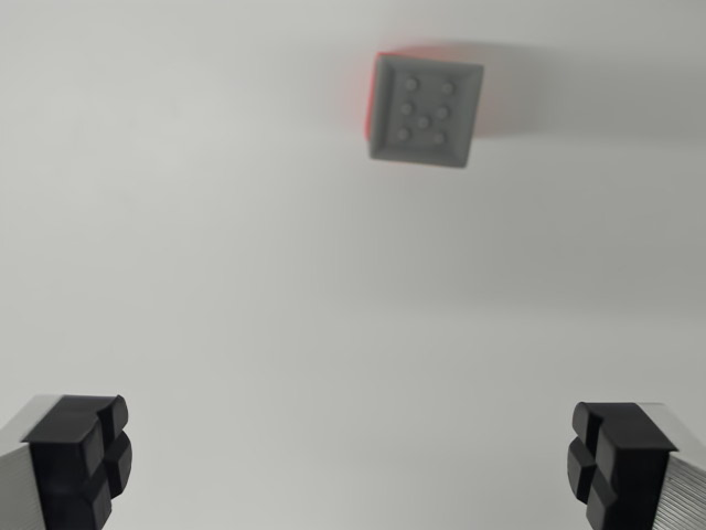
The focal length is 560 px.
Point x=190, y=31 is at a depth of 38.8 cm.
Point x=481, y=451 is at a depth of 49.5 cm.
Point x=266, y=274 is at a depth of 44.2 cm.
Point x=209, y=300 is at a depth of 44.9 cm.
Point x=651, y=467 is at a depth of 9.0 cm.
